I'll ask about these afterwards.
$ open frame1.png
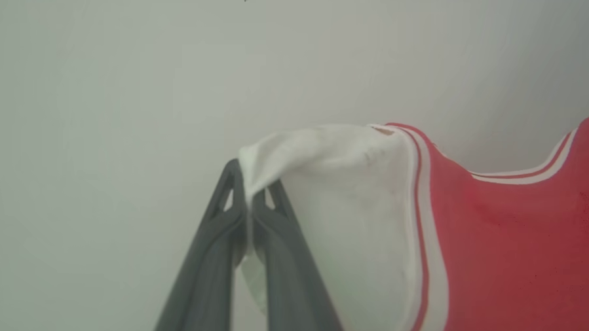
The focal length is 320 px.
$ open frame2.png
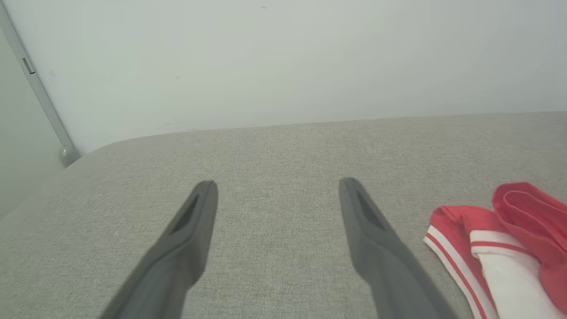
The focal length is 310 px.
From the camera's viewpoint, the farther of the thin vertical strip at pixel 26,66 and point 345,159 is the thin vertical strip at pixel 26,66.
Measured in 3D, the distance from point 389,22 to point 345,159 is 359 millimetres.
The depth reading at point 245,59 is 645 millimetres.
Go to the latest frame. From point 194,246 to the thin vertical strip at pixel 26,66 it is 859 millimetres.
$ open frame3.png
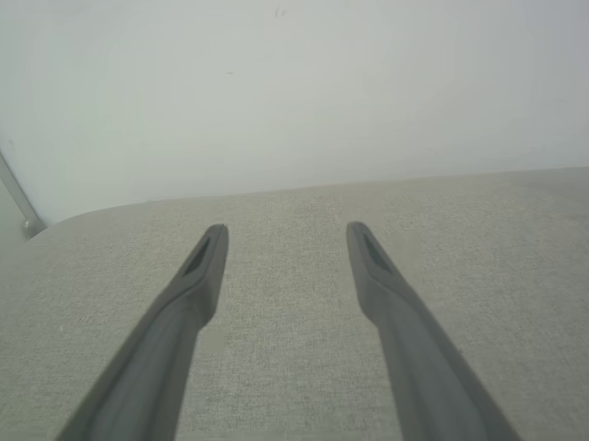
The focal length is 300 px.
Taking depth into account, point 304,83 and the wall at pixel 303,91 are 15 millimetres apart.
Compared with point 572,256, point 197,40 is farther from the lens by 263 millimetres.
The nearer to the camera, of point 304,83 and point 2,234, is point 304,83.
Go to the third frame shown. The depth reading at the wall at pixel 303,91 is 568 millimetres.
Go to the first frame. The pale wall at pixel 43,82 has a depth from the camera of 273 millimetres.
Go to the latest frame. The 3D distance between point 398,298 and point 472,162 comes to 681 millimetres.
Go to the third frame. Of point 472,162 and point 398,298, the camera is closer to point 398,298.
